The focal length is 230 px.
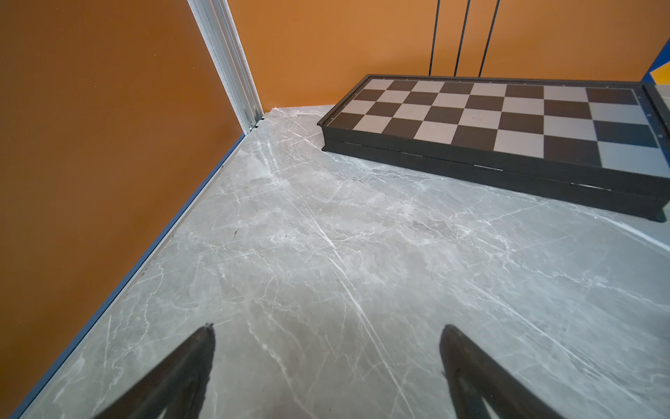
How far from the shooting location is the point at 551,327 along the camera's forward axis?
5.82 inches

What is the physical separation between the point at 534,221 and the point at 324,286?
7.30 inches

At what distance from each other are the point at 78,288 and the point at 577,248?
413 mm

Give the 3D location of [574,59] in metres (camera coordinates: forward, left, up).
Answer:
(0.326, -0.344, 0.191)

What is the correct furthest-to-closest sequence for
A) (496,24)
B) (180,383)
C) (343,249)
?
(496,24), (343,249), (180,383)

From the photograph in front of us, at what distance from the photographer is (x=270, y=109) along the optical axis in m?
0.48

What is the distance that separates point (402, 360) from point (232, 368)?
0.12 m

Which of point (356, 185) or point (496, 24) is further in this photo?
point (496, 24)

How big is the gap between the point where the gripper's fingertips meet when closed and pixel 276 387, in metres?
0.09

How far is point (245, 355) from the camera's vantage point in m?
0.17

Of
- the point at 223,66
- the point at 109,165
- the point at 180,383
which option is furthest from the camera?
the point at 223,66

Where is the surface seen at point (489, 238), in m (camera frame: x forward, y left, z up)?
(0.196, -0.135, -0.025)

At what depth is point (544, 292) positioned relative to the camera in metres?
0.16

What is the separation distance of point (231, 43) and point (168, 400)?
47.3 cm

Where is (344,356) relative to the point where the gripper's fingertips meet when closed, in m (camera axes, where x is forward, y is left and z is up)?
(0.060, -0.011, -0.043)

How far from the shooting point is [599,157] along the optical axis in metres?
0.18

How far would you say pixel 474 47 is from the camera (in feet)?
1.12

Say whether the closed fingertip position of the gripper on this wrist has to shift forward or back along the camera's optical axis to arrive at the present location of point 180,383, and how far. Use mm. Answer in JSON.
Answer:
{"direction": "back", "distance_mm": 24}

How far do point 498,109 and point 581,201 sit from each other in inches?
4.46

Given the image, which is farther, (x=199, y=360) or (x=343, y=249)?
(x=343, y=249)

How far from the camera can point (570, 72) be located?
1.104 ft

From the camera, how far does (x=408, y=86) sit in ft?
1.08

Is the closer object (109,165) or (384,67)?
(109,165)

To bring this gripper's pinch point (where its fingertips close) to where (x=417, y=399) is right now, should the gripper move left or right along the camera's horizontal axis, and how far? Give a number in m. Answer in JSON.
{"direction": "right", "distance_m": 0.052}

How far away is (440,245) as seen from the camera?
199 millimetres

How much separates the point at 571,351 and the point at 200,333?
201 millimetres

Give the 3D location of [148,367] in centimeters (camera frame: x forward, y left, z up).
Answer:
(17.1, 13.1, -11.1)
